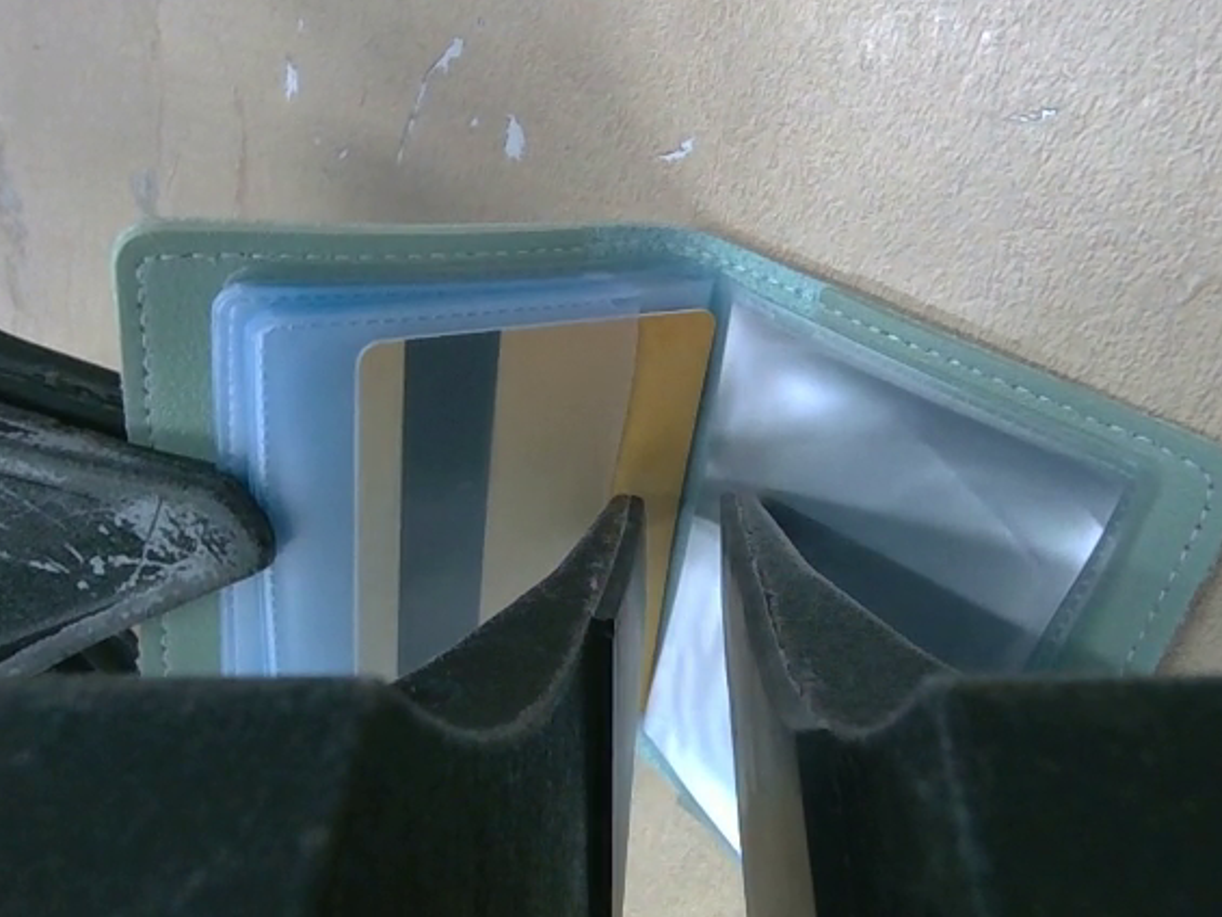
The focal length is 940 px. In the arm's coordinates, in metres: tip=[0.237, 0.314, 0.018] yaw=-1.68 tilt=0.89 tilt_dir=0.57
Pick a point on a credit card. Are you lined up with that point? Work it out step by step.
Credit card: pixel (496, 468)
Where the gripper would land, going straight down: (714, 497)
Gap right in the image ≈ -0.011 m
Gap up in the image ≈ 0.012 m
Image right, in the arm's axes = (cos(yaw), sin(yaw)) = (cos(-1.68), sin(-1.68)) = (-0.109, -0.994)
Image up, in the arm's axes = (-sin(yaw), cos(yaw)) = (0.994, -0.109)
Move = gap right × image right + gap up × image up = -0.011 × (-0.109, -0.994) + 0.012 × (0.994, -0.109) = (0.013, 0.010) m
New position = tip + move = (0.237, 0.314) + (0.013, 0.010) = (0.250, 0.324) m
Distance to move = √(0.013² + 0.010²) = 0.016 m
Lined up (within 0.02 m)? 0.016 < 0.02, so yes
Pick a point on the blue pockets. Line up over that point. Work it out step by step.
Blue pockets: pixel (288, 468)
Where the gripper would land, going straight down: (714, 497)
Gap right in the image ≈ -0.018 m
Gap up in the image ≈ 0.017 m
Image right, in the arm's axes = (cos(yaw), sin(yaw)) = (cos(-1.68), sin(-1.68)) = (-0.109, -0.994)
Image up, in the arm's axes = (-sin(yaw), cos(yaw)) = (0.994, -0.109)
Move = gap right × image right + gap up × image up = -0.018 × (-0.109, -0.994) + 0.017 × (0.994, -0.109) = (0.019, 0.016) m
New position = tip + move = (0.237, 0.314) + (0.019, 0.016) = (0.256, 0.330) m
Distance to move = √(0.019² + 0.016²) = 0.025 m
Lined up to begin with (within 0.02 m)? 0.025 ≥ 0.02, so no
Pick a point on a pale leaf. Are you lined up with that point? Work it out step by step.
Pale leaf: pixel (688, 671)
Where the gripper would land, going straight down: (714, 497)
Gap right in the image ≈ -0.007 m
Gap up in the image ≈ -0.035 m
Image right, in the arm's axes = (cos(yaw), sin(yaw)) = (cos(-1.68), sin(-1.68)) = (-0.109, -0.994)
Image up, in the arm's axes = (-sin(yaw), cos(yaw)) = (0.994, -0.109)
Move = gap right × image right + gap up × image up = -0.007 × (-0.109, -0.994) + (-0.035) × (0.994, -0.109) = (-0.034, 0.011) m
New position = tip + move = (0.237, 0.314) + (-0.034, 0.011) = (0.203, 0.325) m
Distance to move = √((-0.034)² + 0.011²) = 0.036 m
Lined up (within 0.02 m)? 0.036 ≥ 0.02, so no
